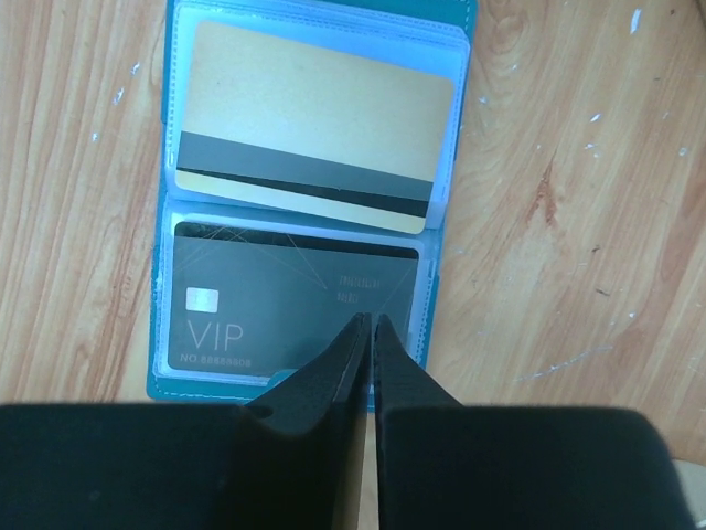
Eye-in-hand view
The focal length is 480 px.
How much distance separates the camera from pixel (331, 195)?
Pixel (331, 195) sits about 16.4 cm away.

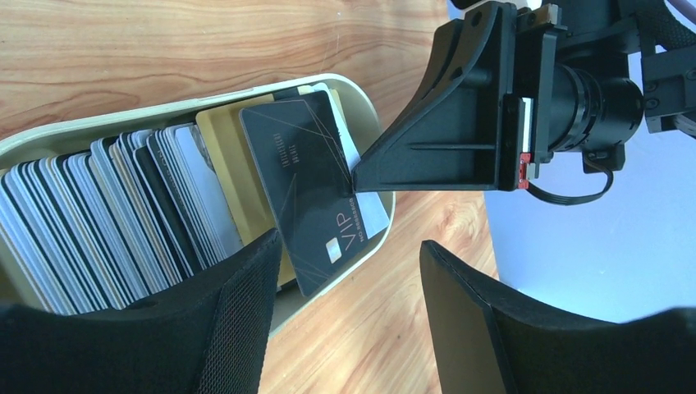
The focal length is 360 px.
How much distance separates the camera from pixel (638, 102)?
Pixel (638, 102) sits about 22.1 cm away.

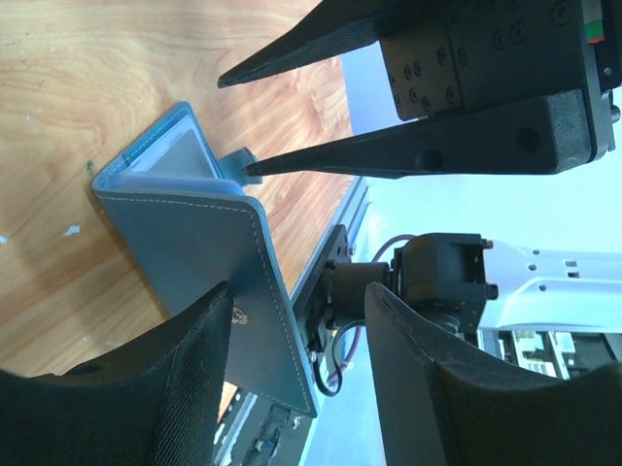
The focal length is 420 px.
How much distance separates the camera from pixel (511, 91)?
Pixel (511, 91) sits about 13.4 cm away.

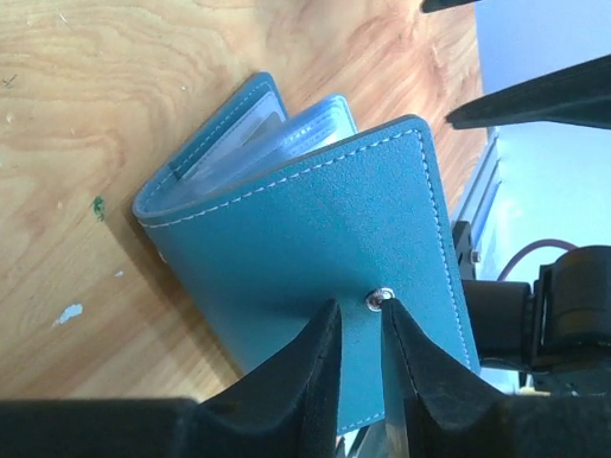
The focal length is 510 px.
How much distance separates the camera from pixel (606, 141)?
Pixel (606, 141) sits about 54.0 cm away.

